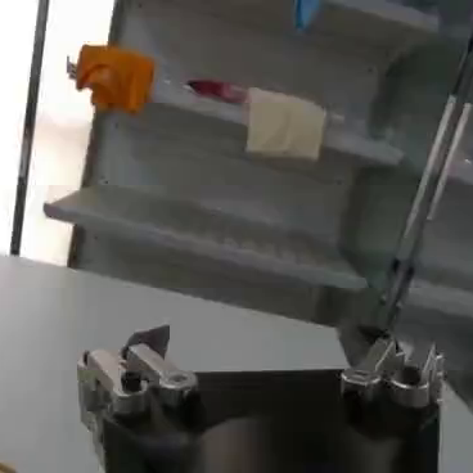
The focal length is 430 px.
1. What would you say the width of the orange cloth at [115, 71] is? Give it in mm.
Approximately 188 mm.
2. Tell me the distance from the viewpoint to the cream cloth at [285, 118]. Give it in mm.
Approximately 1094 mm.
3. Please report the distance between the lens and the orange cloth at [115, 71]. Give it in mm.
Approximately 1047 mm.
4. How far off is the orange cloth at [115, 71] from the cream cloth at [285, 118]? Give it in mm.
Approximately 441 mm.
5. Could a parallel gripper set to 480 mm close around the cream cloth at [285, 118]? Return a boolean.
True
